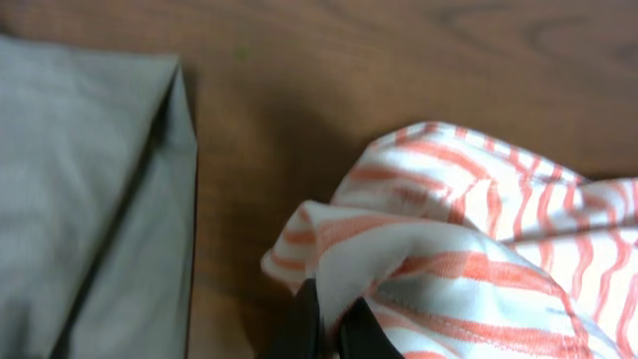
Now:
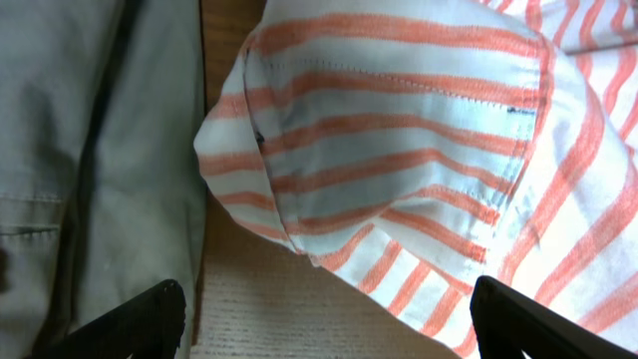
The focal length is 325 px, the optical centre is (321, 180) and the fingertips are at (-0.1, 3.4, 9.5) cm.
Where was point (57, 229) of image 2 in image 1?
out of view
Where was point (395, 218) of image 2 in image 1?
out of view
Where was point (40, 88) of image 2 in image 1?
[23, 296]
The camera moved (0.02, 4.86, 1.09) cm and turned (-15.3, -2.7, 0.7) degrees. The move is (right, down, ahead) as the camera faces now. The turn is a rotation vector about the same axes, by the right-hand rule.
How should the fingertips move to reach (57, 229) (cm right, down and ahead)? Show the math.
Match in image 1: out of view, so can't triangulate
Depth by eye ≈ 13.5 cm
Right of the camera ≈ -11.2 cm
Down from the camera ≈ 2.1 cm
From the fingertips = (right, down, depth) − fingertips = (-11.2, 2.1, 13.5) − (-0.1, 3.4, 9.5) = (-11.1, -1.3, 4.0) cm
Would closing now pinch that exact spot? no
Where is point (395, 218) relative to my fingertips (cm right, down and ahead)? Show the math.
Match in image 1: out of view, so can't triangulate
Depth by eye ≈ 15.4 cm
Right of the camera = (x − centre x) × depth / focal length = (395 − 321) × 15.4 / 325 = 3.5 cm
Down from the camera = (y − centre y) × depth / focal length = (218 − 180) × 15.4 / 325 = 1.8 cm
From the fingertips = (right, down, depth) − fingertips = (3.5, 1.8, 15.4) − (-0.1, 3.4, 9.5) = (3.6, -1.6, 5.9) cm
Would closing now pinch that exact spot? no
